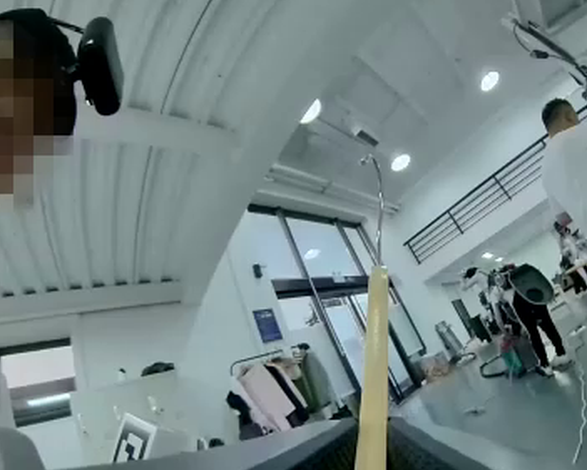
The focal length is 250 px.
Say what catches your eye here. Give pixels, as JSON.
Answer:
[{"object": "hanger", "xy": [372, 412]}]

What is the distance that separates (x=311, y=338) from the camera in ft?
11.973

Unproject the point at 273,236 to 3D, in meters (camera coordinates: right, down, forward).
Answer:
(-0.351, 0.027, 4.597)

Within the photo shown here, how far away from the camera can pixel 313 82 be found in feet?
4.601

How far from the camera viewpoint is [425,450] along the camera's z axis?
0.054 meters

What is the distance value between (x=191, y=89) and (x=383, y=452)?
1832 mm

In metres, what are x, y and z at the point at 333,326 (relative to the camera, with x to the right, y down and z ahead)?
(0.597, 1.462, 3.855)

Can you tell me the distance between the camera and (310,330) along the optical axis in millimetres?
3727

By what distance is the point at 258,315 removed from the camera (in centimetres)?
353.2

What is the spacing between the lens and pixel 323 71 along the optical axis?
1.359 metres

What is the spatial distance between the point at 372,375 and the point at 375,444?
0.098ft

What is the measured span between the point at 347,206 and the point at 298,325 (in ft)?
9.225

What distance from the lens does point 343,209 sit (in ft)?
17.506

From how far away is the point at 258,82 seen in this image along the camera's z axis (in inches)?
56.65

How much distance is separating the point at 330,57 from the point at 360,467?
163.9cm
